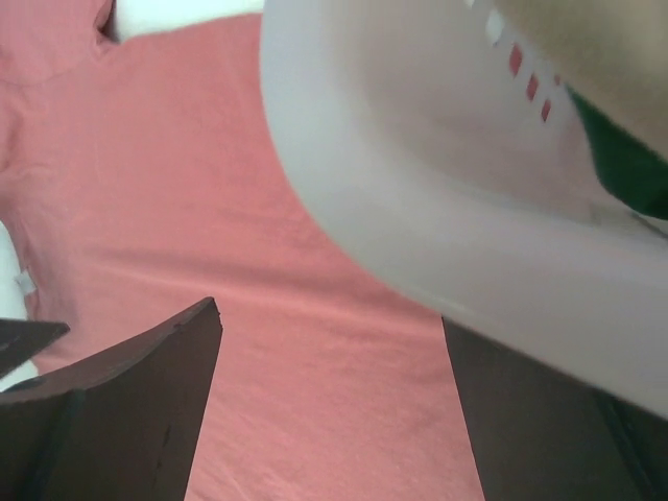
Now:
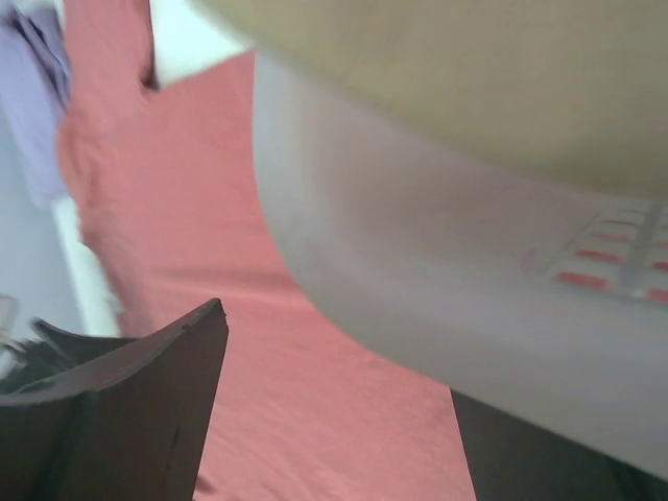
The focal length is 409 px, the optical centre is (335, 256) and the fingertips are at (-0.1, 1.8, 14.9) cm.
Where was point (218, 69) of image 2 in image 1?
[202, 28]
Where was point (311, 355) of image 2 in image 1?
[275, 356]
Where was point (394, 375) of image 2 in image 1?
[369, 383]
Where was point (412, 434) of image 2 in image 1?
[382, 444]
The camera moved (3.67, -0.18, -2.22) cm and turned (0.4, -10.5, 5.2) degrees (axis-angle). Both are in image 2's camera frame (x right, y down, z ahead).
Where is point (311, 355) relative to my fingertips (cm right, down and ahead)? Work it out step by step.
In image 1: (275, 356)
Lens distortion: small
With the camera's turn undone = (275, 356) rotated by (-0.4, 10.5, -5.2) degrees = (360, 360)
Disparity in x = 360 - 311 = 49 px
Pixels from centre = 360 - 335 = 25 px
Depth = (focal length * move right - pixels from centre * move ahead) / disparity = (409 * 3.67 - 25 * (-2.22)) / 49 = (1501.03 - (-55.5)) / 49 = 1556.53 / 49 = 31.8 cm
Right of the camera = (x - centre x) * depth / focal length = (311 - 335) * 31.8 / 409 = -1.9 cm
Down from the camera = (y - centre y) * depth / focal length = (355 - 256) * 31.8 / 409 = 7.7 cm
From the fingertips = (right, down, depth) - fingertips = (-1.9, 7.7, 31.8) - (-0.1, 1.8, 14.9) = (-1.8, 5.9, 16.9) cm
Would the fingertips close on that exact spot? no
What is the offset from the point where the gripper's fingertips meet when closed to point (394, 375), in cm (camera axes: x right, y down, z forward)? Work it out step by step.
In image 1: (369, 383)
Lens distortion: small
With the camera's turn undone = (369, 383) rotated by (-0.4, 10.5, -5.2) degrees = (459, 384)
Disparity in x = 459 - 394 = 65 px
Pixels from centre = 459 - 335 = 124 px
Depth = (focal length * move right - pixels from centre * move ahead) / disparity = (409 * 3.67 - 124 * (-2.22)) / 65 = (1501.03 - (-275.28)) / 65 = 1776.31 / 65 = 27.3 cm
Right of the camera = (x - centre x) * depth / focal length = (394 - 335) * 27.3 / 409 = 3.9 cm
Down from the camera = (y - centre y) * depth / focal length = (375 - 256) * 27.3 / 409 = 7.9 cm
From the fingertips = (right, down, depth) - fingertips = (3.9, 7.9, 27.3) - (-0.1, 1.8, 14.9) = (4.0, 6.1, 12.4) cm
Would the fingertips close on that exact spot? no
